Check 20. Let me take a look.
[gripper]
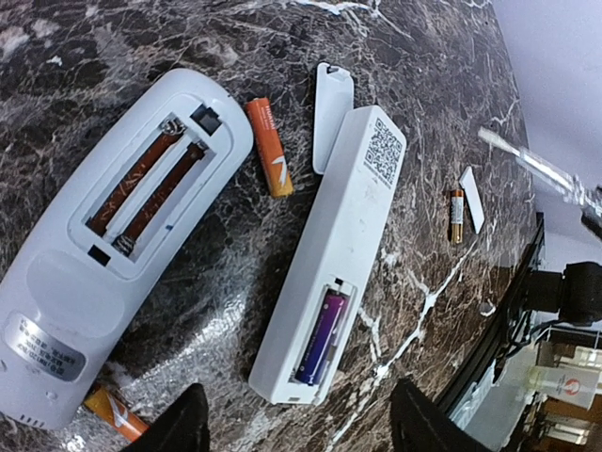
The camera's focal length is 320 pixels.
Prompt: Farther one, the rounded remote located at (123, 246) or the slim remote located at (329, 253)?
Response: the slim remote

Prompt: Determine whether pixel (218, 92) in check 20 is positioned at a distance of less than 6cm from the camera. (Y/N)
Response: N

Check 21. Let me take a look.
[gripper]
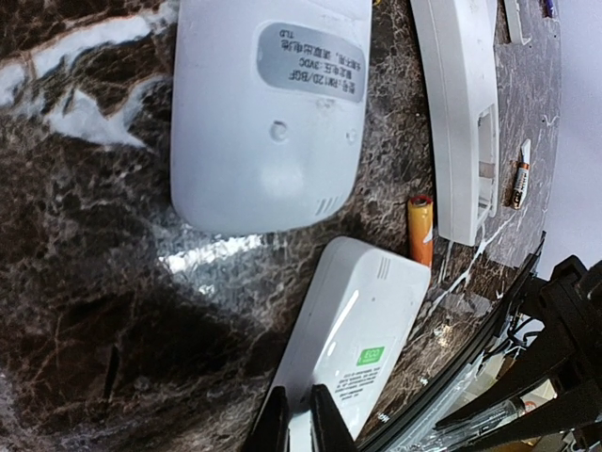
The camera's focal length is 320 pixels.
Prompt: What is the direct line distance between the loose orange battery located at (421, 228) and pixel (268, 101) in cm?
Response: 9.3cm

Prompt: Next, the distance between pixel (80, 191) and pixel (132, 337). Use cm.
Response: 3.6cm

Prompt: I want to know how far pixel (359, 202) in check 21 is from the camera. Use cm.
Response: 10.6cm

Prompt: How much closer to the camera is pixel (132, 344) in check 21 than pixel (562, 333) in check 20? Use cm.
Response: 46.8cm

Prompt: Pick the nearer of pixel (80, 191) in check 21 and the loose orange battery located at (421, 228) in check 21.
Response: pixel (80, 191) in check 21

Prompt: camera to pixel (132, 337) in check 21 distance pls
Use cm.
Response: 6.8cm

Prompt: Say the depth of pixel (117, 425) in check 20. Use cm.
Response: 9.9cm

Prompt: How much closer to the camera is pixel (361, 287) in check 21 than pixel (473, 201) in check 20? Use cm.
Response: 17.6cm

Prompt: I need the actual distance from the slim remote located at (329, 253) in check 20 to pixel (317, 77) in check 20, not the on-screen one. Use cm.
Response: 9.0cm

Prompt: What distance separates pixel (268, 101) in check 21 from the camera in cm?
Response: 5.1cm

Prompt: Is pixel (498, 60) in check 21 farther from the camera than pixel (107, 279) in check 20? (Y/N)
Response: Y

